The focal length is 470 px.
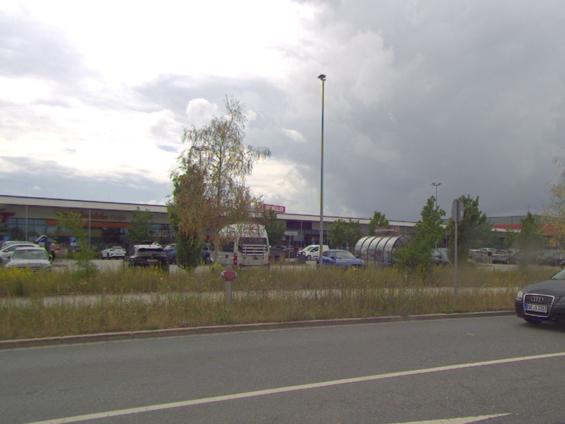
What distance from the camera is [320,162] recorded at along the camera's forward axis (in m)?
25.4

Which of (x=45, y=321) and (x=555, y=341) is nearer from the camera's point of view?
(x=555, y=341)

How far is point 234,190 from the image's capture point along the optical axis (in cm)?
1615

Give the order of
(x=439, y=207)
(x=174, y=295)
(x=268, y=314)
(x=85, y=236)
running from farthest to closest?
(x=439, y=207) → (x=85, y=236) → (x=174, y=295) → (x=268, y=314)

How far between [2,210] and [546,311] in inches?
2311

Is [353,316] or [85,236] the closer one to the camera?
[353,316]

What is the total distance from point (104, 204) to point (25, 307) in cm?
5205

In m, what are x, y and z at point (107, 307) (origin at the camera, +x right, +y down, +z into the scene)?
(-3.24, 1.71, 8.78)

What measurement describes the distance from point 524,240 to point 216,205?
22417mm

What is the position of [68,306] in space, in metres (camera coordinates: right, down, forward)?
(-4.23, 1.81, 9.42)

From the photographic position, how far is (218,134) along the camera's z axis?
1616 centimetres

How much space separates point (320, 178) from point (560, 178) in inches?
495

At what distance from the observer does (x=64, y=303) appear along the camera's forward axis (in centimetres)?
940

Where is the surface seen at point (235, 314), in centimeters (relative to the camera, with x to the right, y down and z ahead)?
(-89, 189, 892)

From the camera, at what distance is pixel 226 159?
16.1 m

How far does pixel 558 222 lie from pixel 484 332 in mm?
18901

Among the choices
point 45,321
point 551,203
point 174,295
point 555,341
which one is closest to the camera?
point 555,341

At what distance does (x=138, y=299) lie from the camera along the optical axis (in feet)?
33.6

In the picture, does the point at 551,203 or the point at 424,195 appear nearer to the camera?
the point at 551,203

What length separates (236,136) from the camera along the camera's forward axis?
1716 cm

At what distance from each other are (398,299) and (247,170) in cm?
855

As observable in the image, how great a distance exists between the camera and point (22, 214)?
5607 cm

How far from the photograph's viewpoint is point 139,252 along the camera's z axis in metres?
22.7
